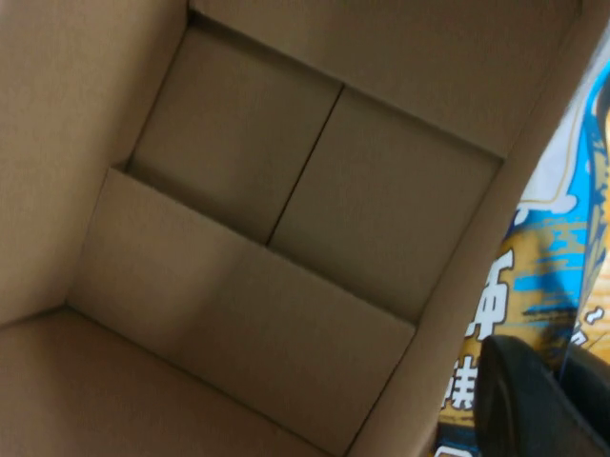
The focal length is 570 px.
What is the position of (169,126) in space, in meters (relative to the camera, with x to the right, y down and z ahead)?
(-0.079, -0.066, 0.347)

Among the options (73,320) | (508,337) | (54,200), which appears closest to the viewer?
(508,337)

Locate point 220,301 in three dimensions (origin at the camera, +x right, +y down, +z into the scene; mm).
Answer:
(-47, 38, 336)

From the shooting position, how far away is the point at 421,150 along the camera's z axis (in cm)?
31.2

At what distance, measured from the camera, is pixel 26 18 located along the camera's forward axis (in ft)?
0.767

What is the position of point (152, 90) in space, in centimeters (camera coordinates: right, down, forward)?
(-8.9, -8.6, 34.4)

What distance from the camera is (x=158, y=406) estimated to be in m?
0.303

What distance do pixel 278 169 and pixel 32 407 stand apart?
173 mm

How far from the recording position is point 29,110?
26.0 cm

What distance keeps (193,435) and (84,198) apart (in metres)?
0.149

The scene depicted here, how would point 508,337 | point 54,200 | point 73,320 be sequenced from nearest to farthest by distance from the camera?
point 508,337 < point 54,200 < point 73,320

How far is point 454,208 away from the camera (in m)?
0.310

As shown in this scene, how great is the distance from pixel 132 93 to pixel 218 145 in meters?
0.056

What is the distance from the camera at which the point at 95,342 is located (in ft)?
1.110

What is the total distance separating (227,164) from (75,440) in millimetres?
167

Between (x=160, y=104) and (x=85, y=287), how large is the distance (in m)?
0.123

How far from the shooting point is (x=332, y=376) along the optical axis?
32.2 centimetres

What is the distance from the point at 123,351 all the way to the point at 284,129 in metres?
0.161

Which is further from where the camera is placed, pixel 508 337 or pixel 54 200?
pixel 54 200

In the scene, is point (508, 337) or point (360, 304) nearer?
point (508, 337)

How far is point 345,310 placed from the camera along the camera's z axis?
31.7cm

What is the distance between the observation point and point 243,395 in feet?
1.111
